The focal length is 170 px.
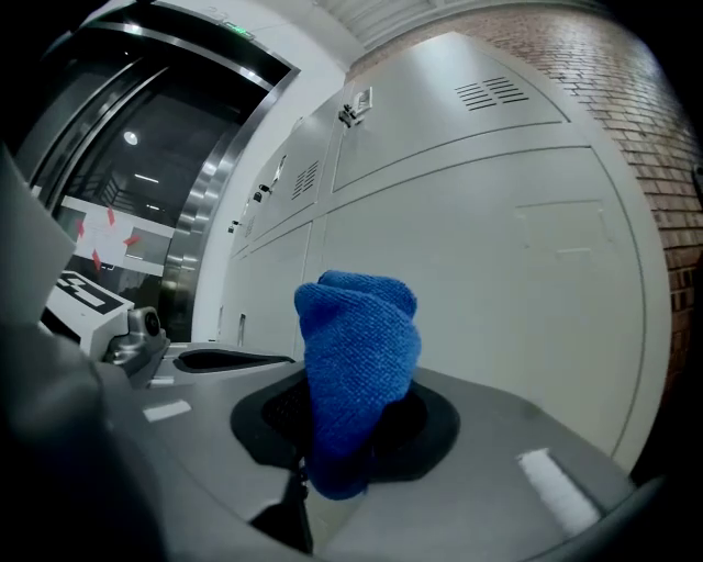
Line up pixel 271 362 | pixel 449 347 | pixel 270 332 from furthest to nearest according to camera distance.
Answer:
1. pixel 270 332
2. pixel 271 362
3. pixel 449 347

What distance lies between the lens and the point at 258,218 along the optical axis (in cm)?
40.3

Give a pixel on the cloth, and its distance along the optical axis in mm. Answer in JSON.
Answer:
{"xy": [361, 362], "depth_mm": 55}

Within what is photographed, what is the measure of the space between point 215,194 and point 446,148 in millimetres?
839

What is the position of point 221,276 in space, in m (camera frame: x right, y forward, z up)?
(-0.528, 0.572, 0.008)

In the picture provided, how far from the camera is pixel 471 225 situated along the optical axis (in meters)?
0.09

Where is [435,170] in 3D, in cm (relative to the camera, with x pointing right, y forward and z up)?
(7.0, 11.5, 8.9)

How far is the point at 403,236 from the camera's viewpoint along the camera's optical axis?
0.409 ft

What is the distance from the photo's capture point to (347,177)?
18.8cm

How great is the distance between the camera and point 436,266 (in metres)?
0.10

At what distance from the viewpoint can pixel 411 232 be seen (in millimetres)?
121

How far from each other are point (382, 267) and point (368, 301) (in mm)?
72

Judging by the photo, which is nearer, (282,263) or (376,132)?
(376,132)

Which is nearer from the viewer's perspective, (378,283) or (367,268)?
(378,283)

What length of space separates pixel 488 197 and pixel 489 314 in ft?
0.25

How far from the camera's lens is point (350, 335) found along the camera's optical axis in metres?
0.06

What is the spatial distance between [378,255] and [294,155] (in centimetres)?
39.6

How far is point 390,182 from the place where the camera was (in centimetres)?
14.3
